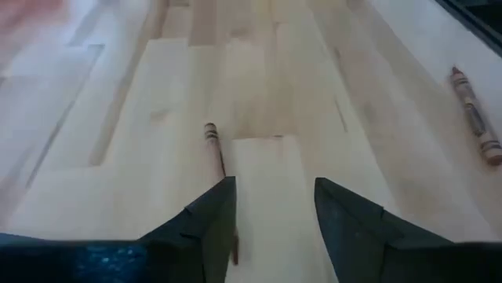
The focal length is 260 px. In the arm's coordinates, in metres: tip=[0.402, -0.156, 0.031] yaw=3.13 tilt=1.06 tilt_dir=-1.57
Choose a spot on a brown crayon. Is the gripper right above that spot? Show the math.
Brown crayon: at (214, 152)
Where the gripper would land: (273, 223)
Offset right in the image ≈ -0.037 m
Offset up in the image ≈ 0.049 m
Image right, in the arm's axes = (cos(yaw), sin(yaw)) = (cos(3.13), sin(3.13)) = (-1.000, 0.012)
Image up, in the arm's axes = (-sin(yaw), cos(yaw)) = (-0.012, -1.000)
Move = offset right × image right + offset up × image up = -0.037 × (-1.000, 0.012) + 0.049 × (-0.012, -1.000) = (0.036, -0.049) m
Goal = tip + move = (0.402, -0.156) + (0.036, -0.049) = (0.438, -0.205) m
Length of the move = √(0.036² + (-0.049)²) = 0.061 m
Lined up (within 0.02 m)? 0.061 ≥ 0.02, so no
